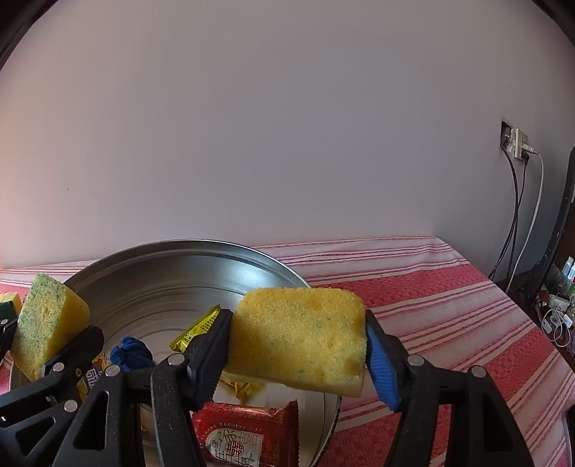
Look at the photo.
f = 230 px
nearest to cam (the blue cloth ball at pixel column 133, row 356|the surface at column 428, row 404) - The surface at column 428, row 404.
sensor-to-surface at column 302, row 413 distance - 0.128 metres.
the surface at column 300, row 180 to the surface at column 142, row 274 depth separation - 0.110 metres.
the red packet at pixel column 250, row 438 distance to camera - 0.088 metres.
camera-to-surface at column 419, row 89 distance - 0.290 metres.
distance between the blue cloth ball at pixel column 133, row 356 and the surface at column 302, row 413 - 0.133 metres.
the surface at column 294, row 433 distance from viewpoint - 0.098 metres.
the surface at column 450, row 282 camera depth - 0.269 metres.
